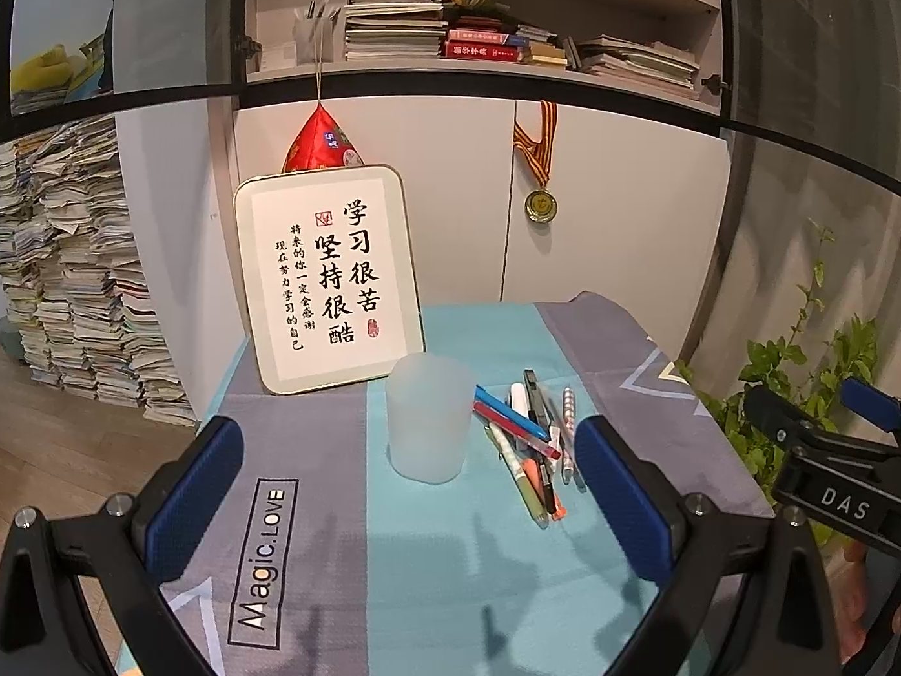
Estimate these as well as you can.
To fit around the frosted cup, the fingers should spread 0.066 metres.
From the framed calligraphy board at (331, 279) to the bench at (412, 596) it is 0.323 metres.
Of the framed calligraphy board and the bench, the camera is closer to the bench.
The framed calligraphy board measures 0.191 metres across.
